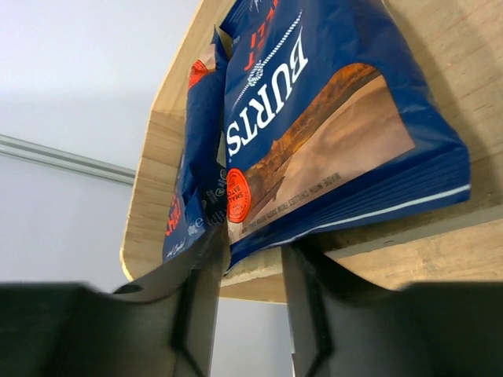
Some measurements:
**Question:** Is the bag @ (341, 141) to the gripper's left or to its right?
**Answer:** Right

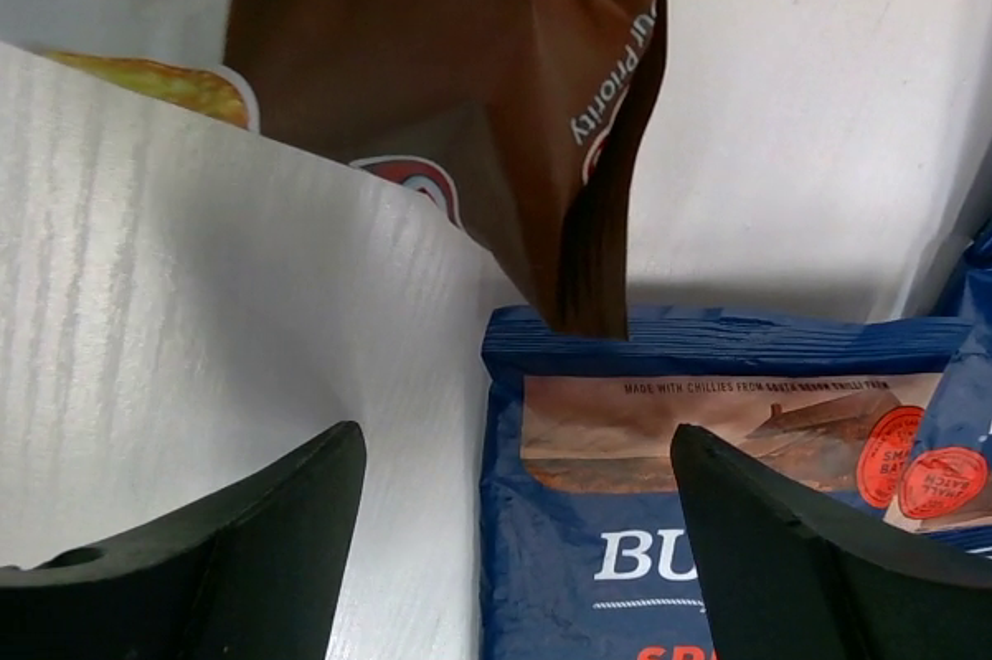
**Question:** Is the blue bag @ (977, 487) to the gripper's left or to its right?
**Answer:** Right

